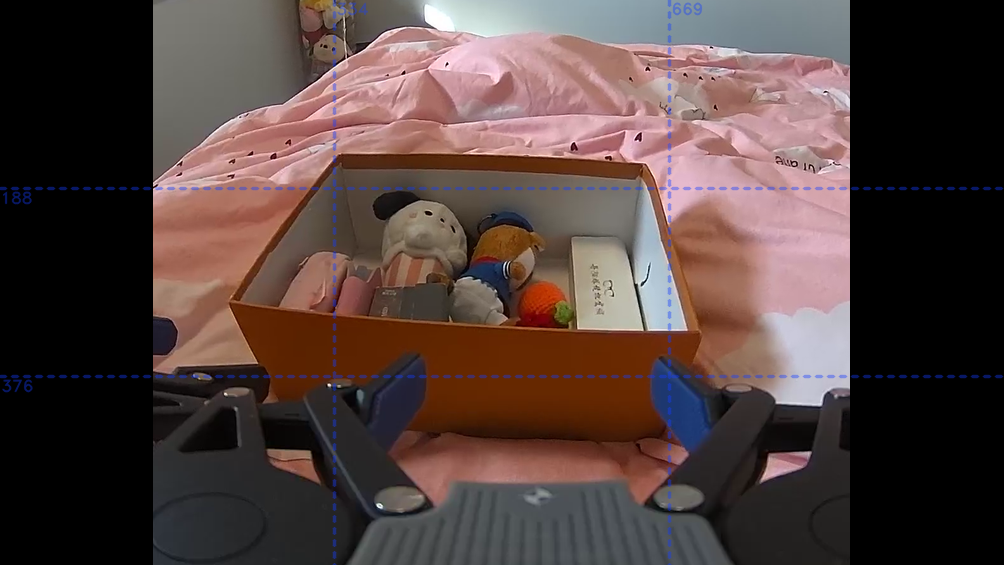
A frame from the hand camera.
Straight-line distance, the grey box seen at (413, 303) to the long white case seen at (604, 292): 0.167 meters.
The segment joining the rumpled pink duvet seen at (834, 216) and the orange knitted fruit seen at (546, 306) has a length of 0.265 meters.
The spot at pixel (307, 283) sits 0.338 meters from the camera.
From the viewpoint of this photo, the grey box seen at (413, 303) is 0.334 meters away.
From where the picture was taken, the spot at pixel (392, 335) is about 0.267 meters away.
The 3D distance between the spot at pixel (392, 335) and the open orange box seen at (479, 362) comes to 0.053 meters.
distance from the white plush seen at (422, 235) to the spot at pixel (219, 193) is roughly 0.246 meters
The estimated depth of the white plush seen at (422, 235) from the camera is 0.407 meters.
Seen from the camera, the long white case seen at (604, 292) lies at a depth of 0.402 meters.
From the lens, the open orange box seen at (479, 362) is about 0.274 meters away.
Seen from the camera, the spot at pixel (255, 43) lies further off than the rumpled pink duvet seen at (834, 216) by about 1.267 meters.
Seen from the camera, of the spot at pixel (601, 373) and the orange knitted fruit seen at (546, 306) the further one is the orange knitted fruit seen at (546, 306).
